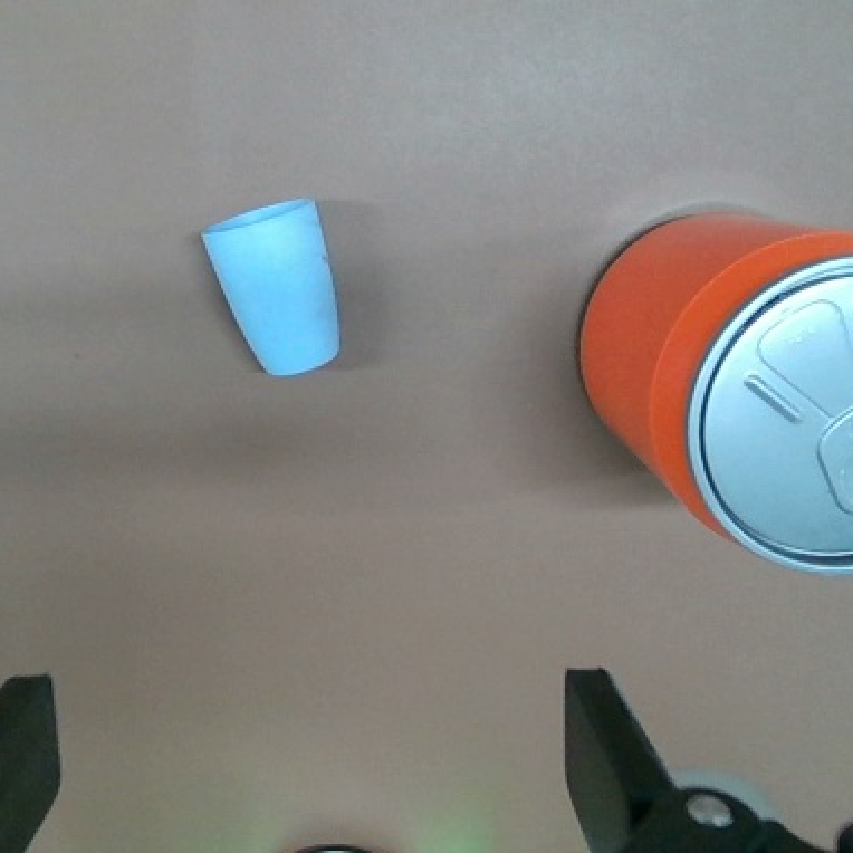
Turn the image upside down: which of the light-blue cup at pixel <266, 253> or the orange can at pixel <813, 382> would now appear lower?

The light-blue cup

Reading across the image the way English is read, which one comes later, the orange can at pixel <813, 382> or the light-blue cup at pixel <266, 253>?

The orange can

If the robot visits the light-blue cup at pixel <266, 253> first and then the orange can at pixel <813, 382>, which way does it travel between them, right or left?

Right

